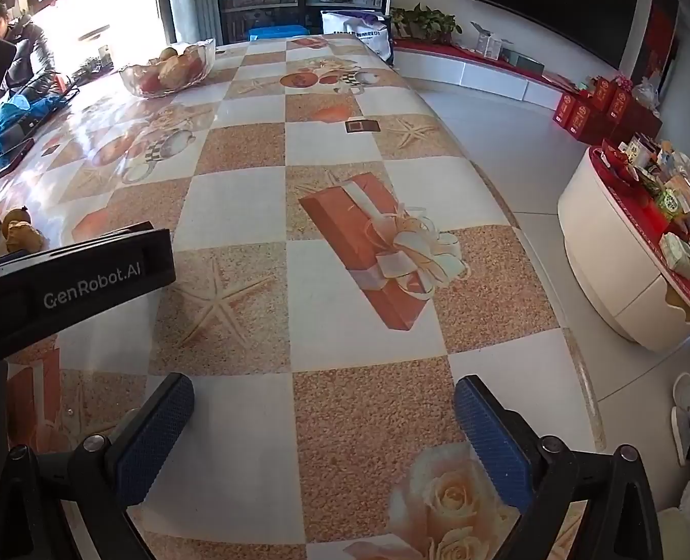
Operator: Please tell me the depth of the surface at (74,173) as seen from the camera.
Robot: about 18.6 centimetres
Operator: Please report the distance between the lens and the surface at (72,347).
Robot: about 10.7 centimetres
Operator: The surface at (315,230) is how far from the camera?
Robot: about 15.6 centimetres
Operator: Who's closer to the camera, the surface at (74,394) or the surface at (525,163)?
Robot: the surface at (74,394)
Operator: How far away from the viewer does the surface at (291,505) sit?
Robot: about 8.5 centimetres
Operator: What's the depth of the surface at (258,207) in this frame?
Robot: about 16.5 centimetres
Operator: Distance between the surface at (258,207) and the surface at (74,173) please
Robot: about 19.5 centimetres
